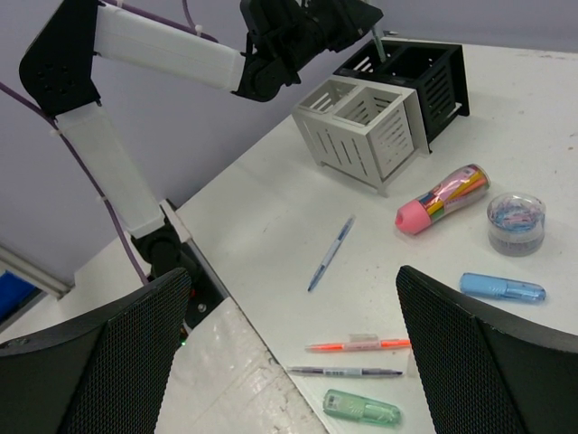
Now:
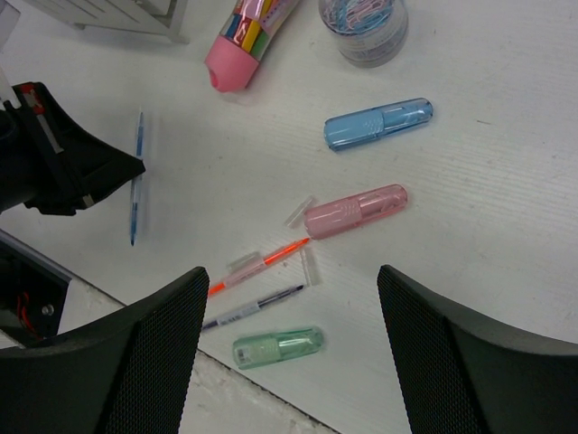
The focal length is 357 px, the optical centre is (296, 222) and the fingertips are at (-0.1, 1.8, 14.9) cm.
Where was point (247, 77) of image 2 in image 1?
[420, 228]
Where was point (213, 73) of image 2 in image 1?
[401, 216]
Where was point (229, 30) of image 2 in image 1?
[423, 199]
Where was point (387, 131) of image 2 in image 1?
[506, 297]
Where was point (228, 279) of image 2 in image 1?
[346, 344]
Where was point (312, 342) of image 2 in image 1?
[392, 415]
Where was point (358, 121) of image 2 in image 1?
[487, 282]
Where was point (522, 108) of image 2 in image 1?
out of view
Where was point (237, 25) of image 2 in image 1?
[430, 198]
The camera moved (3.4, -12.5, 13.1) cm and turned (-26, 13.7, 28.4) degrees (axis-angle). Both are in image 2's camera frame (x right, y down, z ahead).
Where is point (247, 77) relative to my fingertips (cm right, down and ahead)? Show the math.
Match in image 1: (420, 228)
Lens distortion: small
Without the rotation = (420, 228) rotated by (26, -13.7, -28.4) degrees = (287, 19)
Parallax in y = 19 − 77 = -58 px
Pixels from centre = 19 − 222 = -203 px
Depth = (focal length × move down − pixels from centre × move ahead) / parallax = (357 × (-12.5) − (-203) × 13.1) / (-58) = (-4462.5 − (-2659.3)) / (-58) = -1803.2 / (-58) = 31.1 cm
Right of the camera = (x − centre x) × depth / focal length = (247 − 296) × 31.1 / 357 = -4.3 cm
Down from the camera = (y − centre y) × depth / focal length = (77 − 222) × 31.1 / 357 = -12.6 cm
Offset = (right, down, depth) − fingertips = (-4.3, -12.6, 31.1) − (-0.1, 1.8, 14.9) = (-4.2, -14.4, 16.2) cm
If I closed now, would that point be between the fingertips? no
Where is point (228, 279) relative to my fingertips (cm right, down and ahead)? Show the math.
Match in image 1: (346, 344)
Lens distortion: small
Without the rotation = (346, 344) rotated by (26, -13.7, -28.4) degrees = (272, 167)
Parallax in y = 167 − 279 = -112 px
Pixels from centre = 167 − 222 = -55 px
Depth = (focal length × move down − pixels from centre × move ahead) / parallax = (357 × (-12.5) − (-55) × 13.1) / (-112) = (-4462.5 − (-720.5)) / (-112) = -3742 / (-112) = 33.4 cm
Right of the camera = (x − centre x) × depth / focal length = (228 − 296) × 33.4 / 357 = -6.4 cm
Down from the camera = (y − centre y) × depth / focal length = (279 − 222) × 33.4 / 357 = 5.3 cm
Offset = (right, down, depth) − fingertips = (-6.4, 5.3, 33.4) − (-0.1, 1.8, 14.9) = (-6.3, 3.5, 18.5) cm
If I closed now, would that point be between the fingertips? no
